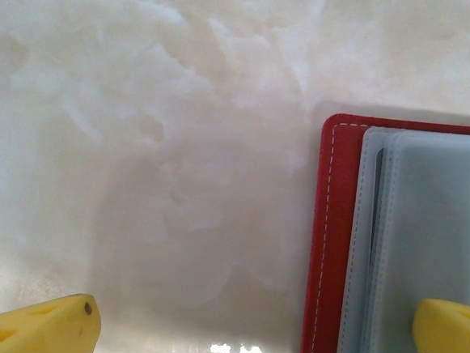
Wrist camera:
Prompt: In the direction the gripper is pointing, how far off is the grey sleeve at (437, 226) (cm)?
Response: About 1.0 cm

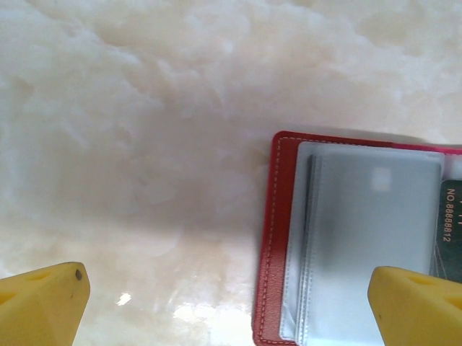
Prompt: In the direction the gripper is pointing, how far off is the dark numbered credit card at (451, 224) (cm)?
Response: About 3.8 cm

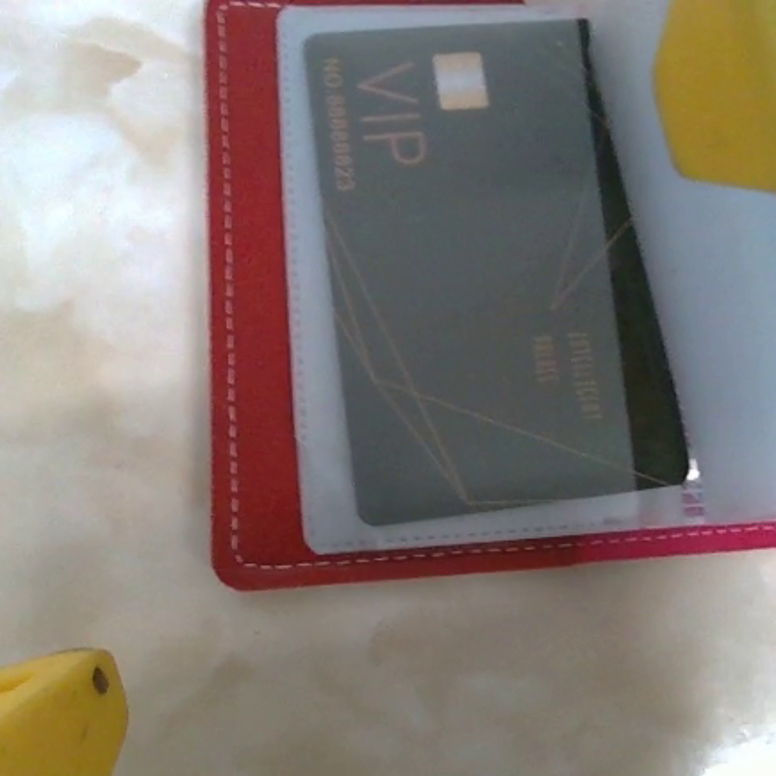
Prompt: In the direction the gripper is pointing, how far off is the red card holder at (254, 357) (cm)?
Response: About 3.7 cm

